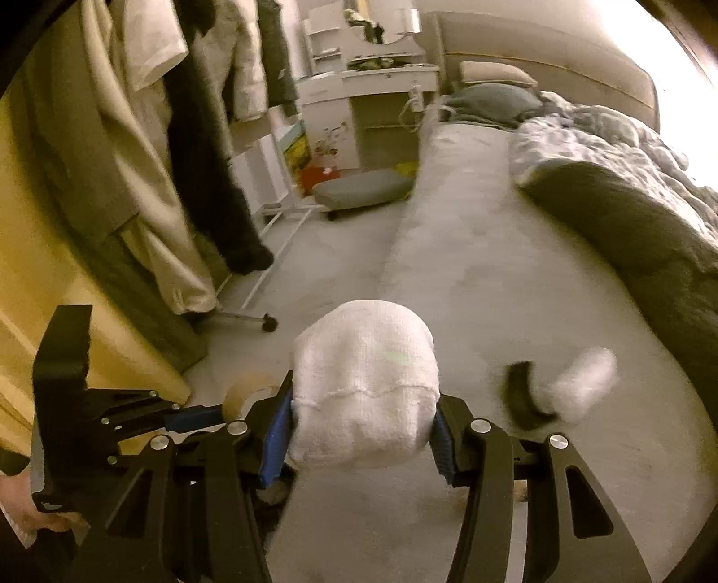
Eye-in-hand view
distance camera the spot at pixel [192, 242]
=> 49 cm.
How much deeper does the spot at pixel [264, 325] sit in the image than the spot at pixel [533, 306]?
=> 59 cm.
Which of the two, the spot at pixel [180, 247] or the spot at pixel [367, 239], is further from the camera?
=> The spot at pixel [367, 239].
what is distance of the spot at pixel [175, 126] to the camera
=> 36 cm.
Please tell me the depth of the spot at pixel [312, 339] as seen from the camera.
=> 11 cm.
